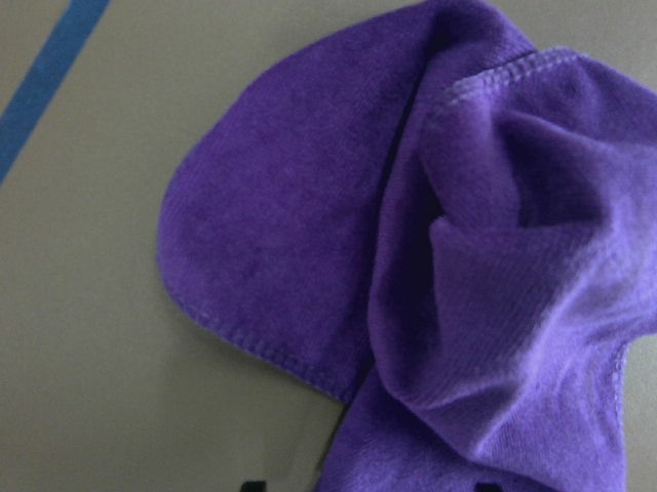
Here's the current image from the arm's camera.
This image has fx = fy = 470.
> I need to know: is the surface at (607, 353) over 10 inches from the camera?
No.
> What distance is the surface at (514, 282) from the camera at in inches?
The surface at (514, 282) sits about 4 inches away.
> Is it more than 8 inches from the camera to the surface at (256, 217)?
No.
> Find the distance between the surface at (175, 90) and the camera. [inches]
It's roughly 6 inches from the lens.
> What distance separates the surface at (244, 93) from the camera in inches?
The surface at (244, 93) sits about 6 inches away.
> For this image, determine the depth of the surface at (138, 50). [inches]
It's roughly 6 inches from the lens.
> Estimate depth: the surface at (290, 472). [inches]
6 inches, roughly.
